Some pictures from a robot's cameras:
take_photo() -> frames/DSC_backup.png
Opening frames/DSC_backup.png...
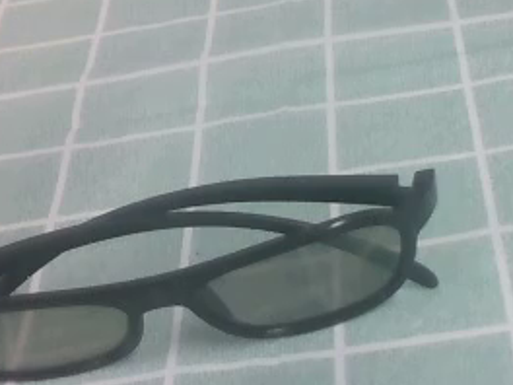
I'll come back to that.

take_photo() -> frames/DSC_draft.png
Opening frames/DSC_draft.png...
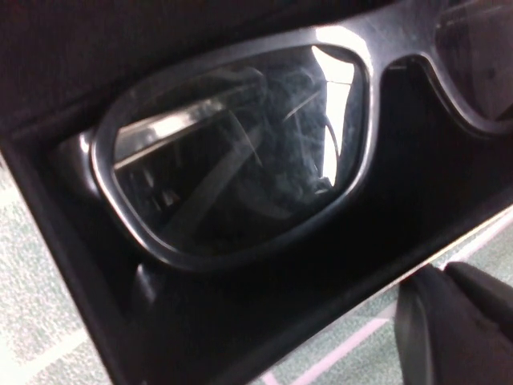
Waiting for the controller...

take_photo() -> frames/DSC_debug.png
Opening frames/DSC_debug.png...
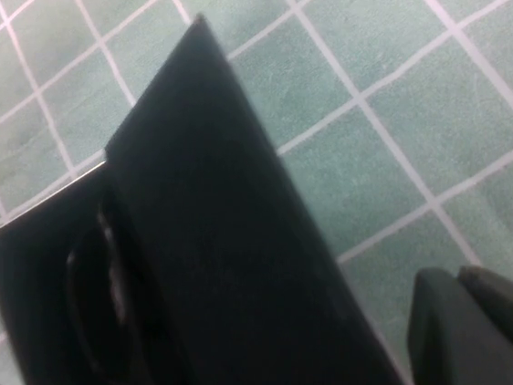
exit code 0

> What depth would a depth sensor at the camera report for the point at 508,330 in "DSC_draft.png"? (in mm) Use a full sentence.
The point at 508,330 in "DSC_draft.png" lies at roughly 83 mm from the camera.
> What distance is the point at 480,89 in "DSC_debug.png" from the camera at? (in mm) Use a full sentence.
From where the picture was taken, the point at 480,89 in "DSC_debug.png" is about 205 mm away.
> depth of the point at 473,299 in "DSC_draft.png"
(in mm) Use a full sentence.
The depth at the point at 473,299 in "DSC_draft.png" is 93 mm.
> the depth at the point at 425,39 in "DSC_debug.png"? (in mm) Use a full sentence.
The distance between the lens and the point at 425,39 in "DSC_debug.png" is 215 mm.
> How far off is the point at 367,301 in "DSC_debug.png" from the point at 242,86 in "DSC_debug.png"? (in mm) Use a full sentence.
The distance separating the point at 242,86 in "DSC_debug.png" and the point at 367,301 in "DSC_debug.png" is roughly 100 mm.
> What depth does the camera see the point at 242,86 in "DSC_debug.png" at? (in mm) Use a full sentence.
The point at 242,86 in "DSC_debug.png" has a depth from the camera of 232 mm.
